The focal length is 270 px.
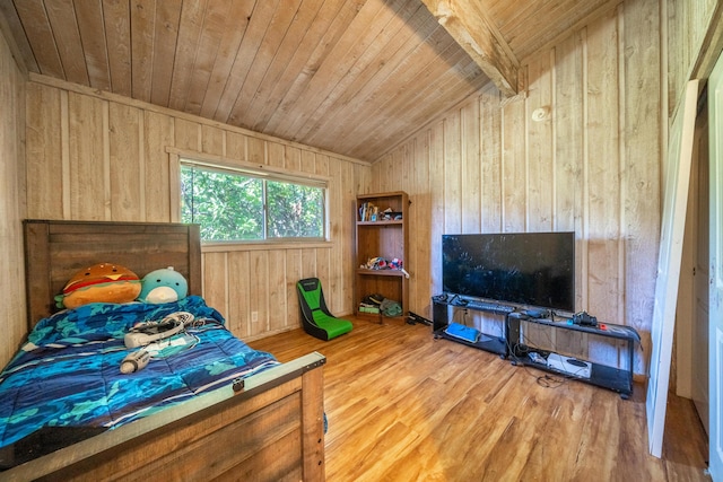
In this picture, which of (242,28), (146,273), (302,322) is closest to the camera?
(242,28)

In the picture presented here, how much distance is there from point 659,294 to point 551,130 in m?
1.63

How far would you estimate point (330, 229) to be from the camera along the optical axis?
378 centimetres

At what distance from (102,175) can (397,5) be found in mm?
2627

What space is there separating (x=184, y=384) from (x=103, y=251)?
1.74 m

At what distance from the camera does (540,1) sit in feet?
7.11

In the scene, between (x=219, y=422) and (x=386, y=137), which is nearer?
(x=219, y=422)

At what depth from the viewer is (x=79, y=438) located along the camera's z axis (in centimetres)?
78

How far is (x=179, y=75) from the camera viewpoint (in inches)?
84.0

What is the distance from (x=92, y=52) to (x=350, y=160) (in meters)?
2.72

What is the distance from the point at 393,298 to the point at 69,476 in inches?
140

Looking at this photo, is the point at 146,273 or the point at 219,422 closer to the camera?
the point at 219,422

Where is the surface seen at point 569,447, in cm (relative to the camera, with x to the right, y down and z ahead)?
(117, 116, 153)

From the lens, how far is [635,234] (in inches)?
87.8

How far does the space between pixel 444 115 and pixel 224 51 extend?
8.08ft

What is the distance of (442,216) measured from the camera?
3424mm

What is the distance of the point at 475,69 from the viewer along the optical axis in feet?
9.00

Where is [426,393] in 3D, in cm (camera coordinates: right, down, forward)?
(49, 114, 205)

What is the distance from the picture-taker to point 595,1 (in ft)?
7.35

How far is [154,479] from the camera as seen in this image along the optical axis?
719mm

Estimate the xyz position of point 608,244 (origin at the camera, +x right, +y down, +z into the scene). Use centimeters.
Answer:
(212, 3, 235)

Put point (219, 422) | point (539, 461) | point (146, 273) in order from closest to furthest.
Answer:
1. point (219, 422)
2. point (539, 461)
3. point (146, 273)
